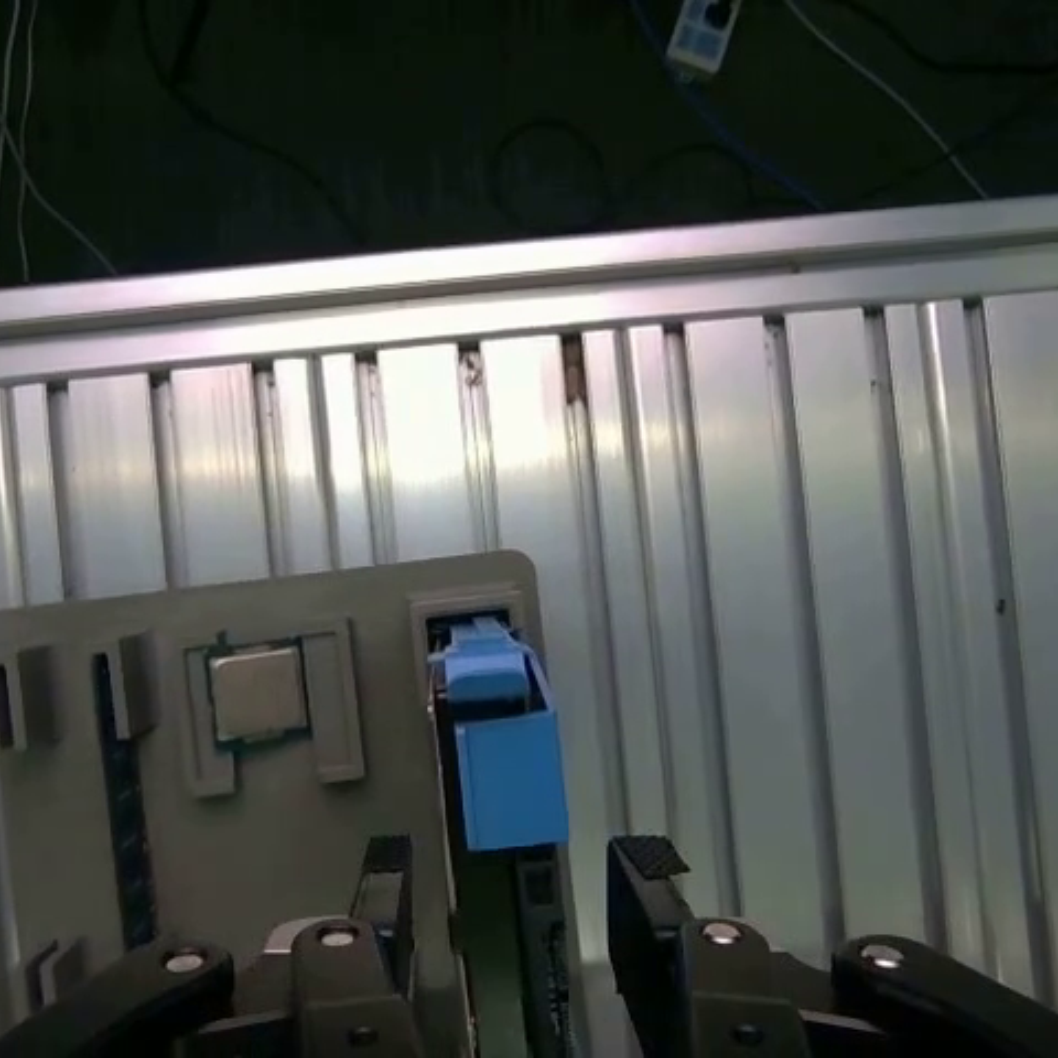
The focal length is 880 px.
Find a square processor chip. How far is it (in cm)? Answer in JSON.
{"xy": [261, 695], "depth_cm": 31.5}
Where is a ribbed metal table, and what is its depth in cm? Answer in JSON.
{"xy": [816, 554], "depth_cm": 34.0}
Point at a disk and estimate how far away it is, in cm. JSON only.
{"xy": [505, 761], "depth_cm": 17.7}
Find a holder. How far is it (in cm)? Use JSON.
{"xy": [311, 607], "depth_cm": 32.6}
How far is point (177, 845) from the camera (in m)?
0.323
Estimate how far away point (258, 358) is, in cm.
33.9
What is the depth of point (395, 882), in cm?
12.9
